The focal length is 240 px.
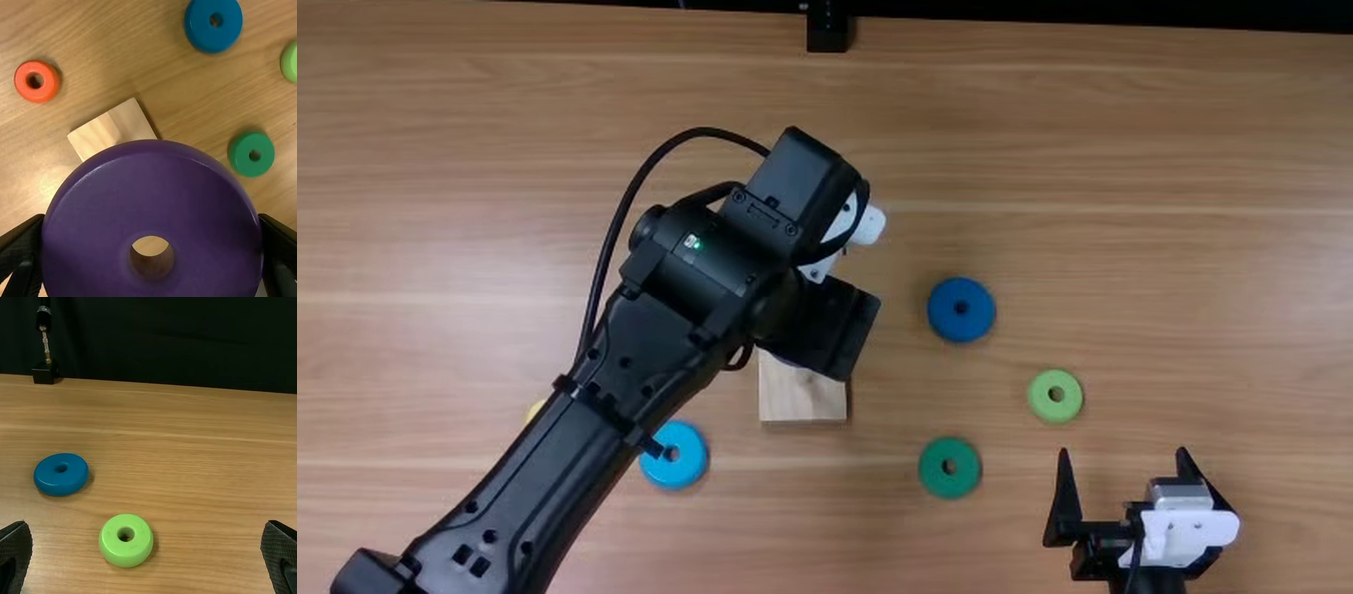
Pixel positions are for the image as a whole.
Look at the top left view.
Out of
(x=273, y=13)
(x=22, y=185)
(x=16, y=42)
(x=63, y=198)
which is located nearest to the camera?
(x=63, y=198)

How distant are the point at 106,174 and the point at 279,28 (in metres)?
0.329

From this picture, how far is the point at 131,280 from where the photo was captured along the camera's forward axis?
0.254ft

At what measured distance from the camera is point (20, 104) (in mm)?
260

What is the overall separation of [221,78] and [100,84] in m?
0.146

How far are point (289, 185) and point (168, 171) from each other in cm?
32.9

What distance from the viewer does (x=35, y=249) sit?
8.2cm

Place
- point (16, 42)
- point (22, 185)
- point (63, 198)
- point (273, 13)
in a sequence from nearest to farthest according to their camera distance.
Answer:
1. point (63, 198)
2. point (16, 42)
3. point (22, 185)
4. point (273, 13)

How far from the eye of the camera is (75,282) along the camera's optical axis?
74 millimetres

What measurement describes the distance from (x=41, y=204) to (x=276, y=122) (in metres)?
0.311

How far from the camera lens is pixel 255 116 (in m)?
0.311

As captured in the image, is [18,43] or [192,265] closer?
[192,265]

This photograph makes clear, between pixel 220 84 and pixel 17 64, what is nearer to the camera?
pixel 17 64

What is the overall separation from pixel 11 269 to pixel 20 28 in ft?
0.851

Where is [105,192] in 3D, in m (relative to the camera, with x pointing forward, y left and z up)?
(0.071, 0.012, -0.013)

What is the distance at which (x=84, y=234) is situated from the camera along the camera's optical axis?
72 mm

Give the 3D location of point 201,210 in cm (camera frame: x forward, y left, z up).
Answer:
(7.2, -1.6, -1.8)

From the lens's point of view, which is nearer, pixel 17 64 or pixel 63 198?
pixel 63 198

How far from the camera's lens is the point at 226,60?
29.4cm

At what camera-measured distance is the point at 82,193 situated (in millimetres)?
71

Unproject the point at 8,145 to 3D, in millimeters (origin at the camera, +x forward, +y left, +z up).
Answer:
(264, 154, 4)

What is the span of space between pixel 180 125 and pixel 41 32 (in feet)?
0.604

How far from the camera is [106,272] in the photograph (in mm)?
74
